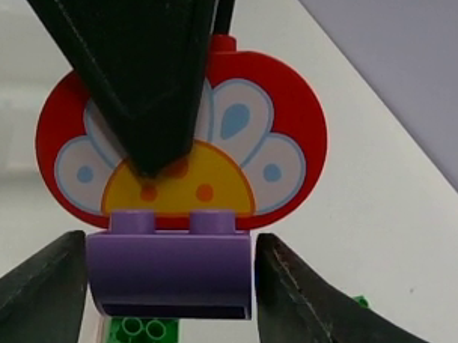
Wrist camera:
Operator: Suppose a calibration error shifted a marker from the red brick at (x=282, y=155) to the purple brick at (x=169, y=273). In which direction is the shift, left or right?
Robot: left
Operator: If the arm adds an item to the left end of the row formed by the red brick at (x=282, y=155) and the purple brick at (x=169, y=273), which one does it go next to, the red brick at (x=282, y=155) or the purple brick at (x=169, y=273)?
Robot: the purple brick
